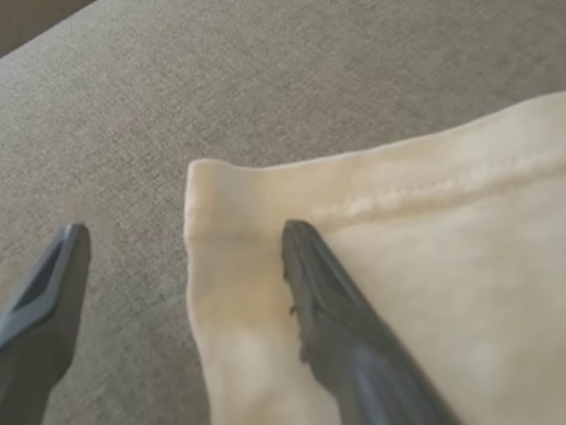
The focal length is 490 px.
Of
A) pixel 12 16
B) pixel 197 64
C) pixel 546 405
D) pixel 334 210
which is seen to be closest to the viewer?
pixel 546 405

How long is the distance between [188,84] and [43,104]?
49mm

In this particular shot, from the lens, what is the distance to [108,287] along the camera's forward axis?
4.43 inches

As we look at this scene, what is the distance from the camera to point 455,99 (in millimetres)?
132

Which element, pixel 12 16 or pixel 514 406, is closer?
pixel 514 406

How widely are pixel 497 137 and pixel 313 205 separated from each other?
0.135 feet

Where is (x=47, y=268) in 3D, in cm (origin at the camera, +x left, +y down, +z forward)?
(4.2, 1.1, 8.4)

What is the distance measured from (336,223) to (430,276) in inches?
0.82

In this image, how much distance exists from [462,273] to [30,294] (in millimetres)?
80

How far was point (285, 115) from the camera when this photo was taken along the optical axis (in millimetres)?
134

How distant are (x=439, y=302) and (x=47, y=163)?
0.348 ft

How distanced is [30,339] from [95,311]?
3.8 cm

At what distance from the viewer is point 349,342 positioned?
0.080m

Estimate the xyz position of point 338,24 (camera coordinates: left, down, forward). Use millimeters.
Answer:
(-17, -57, 150)

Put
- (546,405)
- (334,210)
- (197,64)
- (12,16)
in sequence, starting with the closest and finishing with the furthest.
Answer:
1. (546,405)
2. (334,210)
3. (197,64)
4. (12,16)

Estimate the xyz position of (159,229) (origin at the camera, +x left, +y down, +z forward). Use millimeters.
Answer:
(30, 4, 118)

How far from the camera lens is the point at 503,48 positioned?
0.456 ft

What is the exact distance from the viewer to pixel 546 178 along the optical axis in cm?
10.9

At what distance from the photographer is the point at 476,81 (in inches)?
5.26

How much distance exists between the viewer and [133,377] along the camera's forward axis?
0.338 feet

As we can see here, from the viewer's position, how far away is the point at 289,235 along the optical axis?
10.2 cm

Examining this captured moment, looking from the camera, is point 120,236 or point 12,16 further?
point 12,16

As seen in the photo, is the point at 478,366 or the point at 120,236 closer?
the point at 478,366
